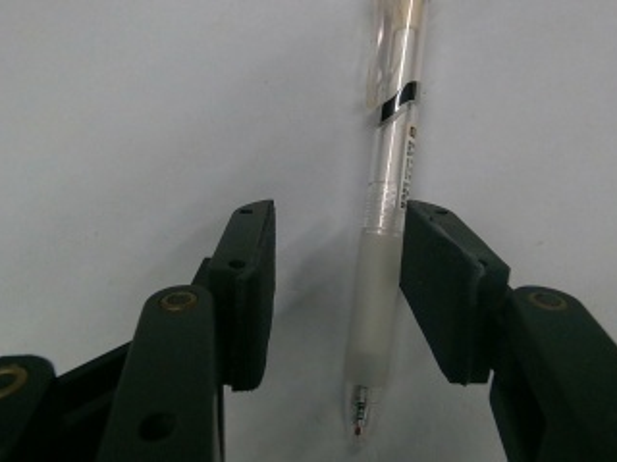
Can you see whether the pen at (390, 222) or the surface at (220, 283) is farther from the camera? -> The pen at (390, 222)
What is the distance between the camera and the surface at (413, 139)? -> 11.9 cm
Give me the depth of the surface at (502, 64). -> 12.3 cm
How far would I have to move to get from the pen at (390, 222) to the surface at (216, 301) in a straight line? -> 4.8 cm
